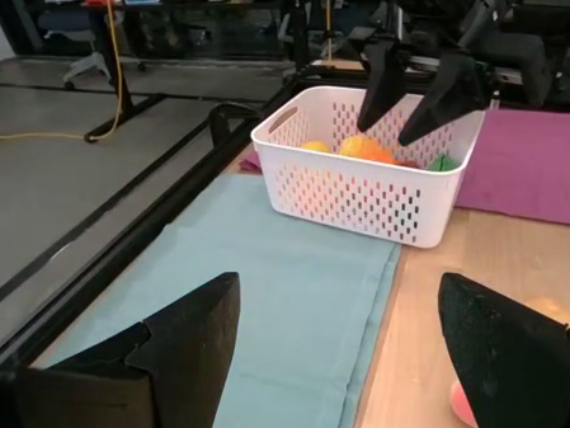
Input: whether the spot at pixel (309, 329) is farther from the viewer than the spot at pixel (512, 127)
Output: No
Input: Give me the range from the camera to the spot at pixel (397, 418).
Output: Roughly 24.3 centimeters
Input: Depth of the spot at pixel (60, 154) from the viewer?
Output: Roughly 241.3 centimeters
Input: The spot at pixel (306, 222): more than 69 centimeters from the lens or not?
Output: No
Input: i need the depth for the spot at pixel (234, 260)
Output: Roughly 37.1 centimeters
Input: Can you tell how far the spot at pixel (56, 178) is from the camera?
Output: Roughly 219.1 centimeters
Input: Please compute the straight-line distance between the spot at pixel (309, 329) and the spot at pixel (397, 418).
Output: Roughly 8.6 centimeters
